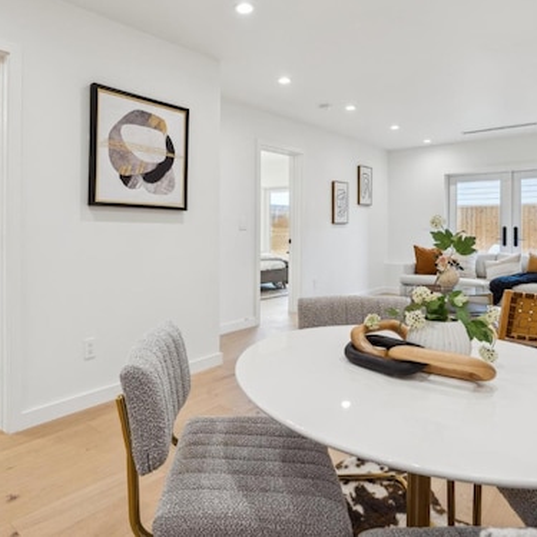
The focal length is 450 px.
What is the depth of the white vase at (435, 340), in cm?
130.0
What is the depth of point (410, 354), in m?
1.18
